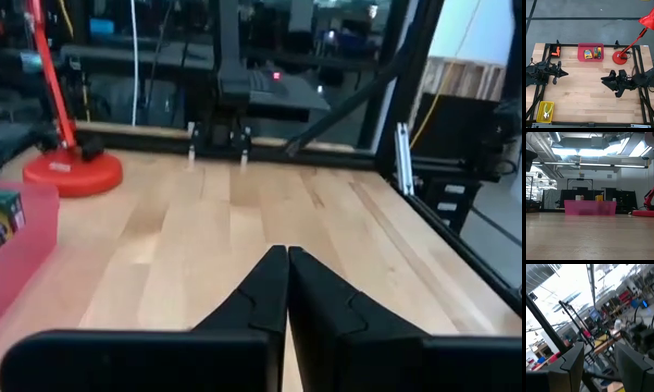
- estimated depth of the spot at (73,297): 34.0 cm.
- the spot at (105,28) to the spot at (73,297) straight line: 98.3 cm.
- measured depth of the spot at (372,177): 77.0 cm.
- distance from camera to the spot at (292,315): 9.1 cm.
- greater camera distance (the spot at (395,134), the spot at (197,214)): The spot at (395,134).
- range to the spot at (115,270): 38.4 cm.
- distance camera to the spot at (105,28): 105.7 cm.
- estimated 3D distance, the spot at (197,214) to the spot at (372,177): 42.4 cm.
